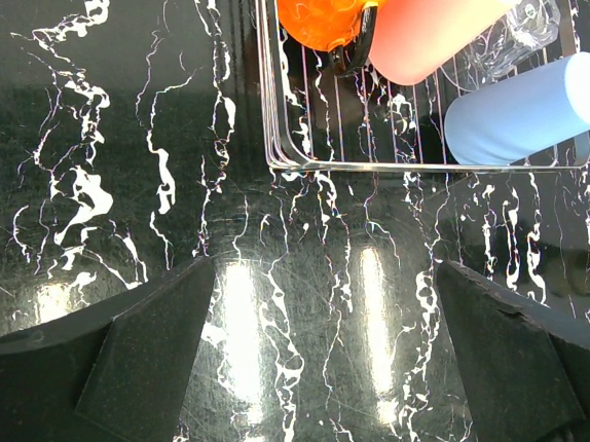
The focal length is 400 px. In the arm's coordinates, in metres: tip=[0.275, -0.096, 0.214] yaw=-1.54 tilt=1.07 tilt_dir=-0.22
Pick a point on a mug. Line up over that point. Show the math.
Mug: pixel (327, 5)
Going straight down, the gripper lands at: (223, 272)
Gap right in the picture ≈ 0.050 m
Gap up in the picture ≈ 0.201 m
Picture right, in the arm's axes = (cos(yaw), sin(yaw)) = (cos(-1.54), sin(-1.54)) = (0.031, -1.000)
Picture up, in the arm's axes = (-sin(yaw), cos(yaw)) = (1.000, 0.031)
Move = gap right · picture right + gap up · picture up = 0.050 · (0.031, -1.000) + 0.201 · (1.000, 0.031) = (0.203, -0.044) m
Goal = tip + move = (0.275, -0.096) + (0.203, -0.044) = (0.478, -0.140) m
Distance to move = √(0.203² + (-0.044)²) = 0.208 m
Lined up before the move (within 0.02 m)? 0.208 ≥ 0.02, so no
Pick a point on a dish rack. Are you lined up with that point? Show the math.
Dish rack: pixel (362, 121)
Going straight down, the gripper lands at: (223, 272)
Gap right in the picture ≈ 0.131 m
Gap up in the picture ≈ 0.153 m
Picture right, in the arm's axes = (cos(yaw), sin(yaw)) = (cos(-1.54), sin(-1.54)) = (0.031, -1.000)
Picture up, in the arm's axes = (-sin(yaw), cos(yaw)) = (1.000, 0.031)
Move = gap right · picture right + gap up · picture up = 0.131 · (0.031, -1.000) + 0.153 · (1.000, 0.031) = (0.157, -0.126) m
Goal = tip + move = (0.275, -0.096) + (0.157, -0.126) = (0.432, -0.222) m
Distance to move = √(0.157² + (-0.126)²) = 0.201 m
Lined up (within 0.02 m)? 0.201 ≥ 0.02, so no
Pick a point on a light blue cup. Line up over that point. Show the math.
Light blue cup: pixel (526, 113)
Going straight down, the gripper lands at: (223, 272)
Gap right in the picture ≈ 0.222 m
Gap up in the picture ≈ 0.135 m
Picture right, in the arm's axes = (cos(yaw), sin(yaw)) = (cos(-1.54), sin(-1.54)) = (0.031, -1.000)
Picture up, in the arm's axes = (-sin(yaw), cos(yaw)) = (1.000, 0.031)
Move = gap right · picture right + gap up · picture up = 0.222 · (0.031, -1.000) + 0.135 · (1.000, 0.031) = (0.142, -0.218) m
Goal = tip + move = (0.275, -0.096) + (0.142, -0.218) = (0.417, -0.314) m
Distance to move = √(0.142² + (-0.218)²) = 0.260 m
Lined up before the move (within 0.02 m)? 0.260 ≥ 0.02, so no
